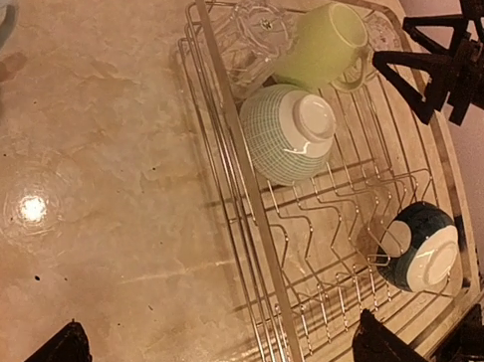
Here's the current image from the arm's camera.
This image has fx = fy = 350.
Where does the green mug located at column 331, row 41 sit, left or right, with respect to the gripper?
My answer: right.
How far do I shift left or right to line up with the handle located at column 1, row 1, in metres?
0.157 metres left, roughly.
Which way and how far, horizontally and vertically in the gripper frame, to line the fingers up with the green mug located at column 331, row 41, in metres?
The gripper should go 0.112 metres right and 0.058 metres up.
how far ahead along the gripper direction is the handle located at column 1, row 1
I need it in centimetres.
Roughly 17.4 centimetres.
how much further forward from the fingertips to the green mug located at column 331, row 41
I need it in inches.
About 10.8 inches.
